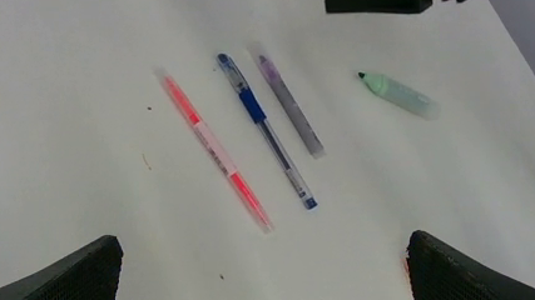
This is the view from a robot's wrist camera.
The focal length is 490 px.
Prompt: If this photo were rotated 90 degrees clockwise, would the green pen at x=382, y=86 end up nearer the top or bottom?
Response: bottom

Prompt: If the green pen at x=382, y=86 were pushed to the right in the image, would it end up nearer the photo's centre?
Response: no

